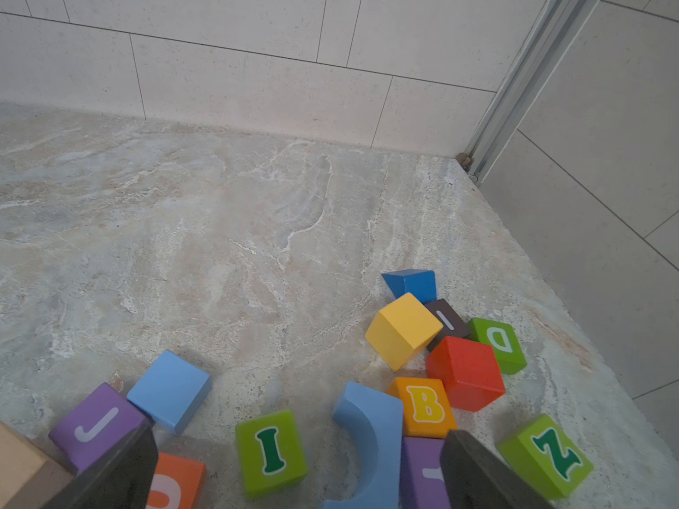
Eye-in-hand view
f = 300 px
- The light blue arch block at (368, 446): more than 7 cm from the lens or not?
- Yes.
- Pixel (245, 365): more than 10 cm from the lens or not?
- Yes.
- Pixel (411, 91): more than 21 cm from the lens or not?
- Yes.
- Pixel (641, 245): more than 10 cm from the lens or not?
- Yes.
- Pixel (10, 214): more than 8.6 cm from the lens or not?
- Yes.
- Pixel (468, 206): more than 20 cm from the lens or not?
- Yes.
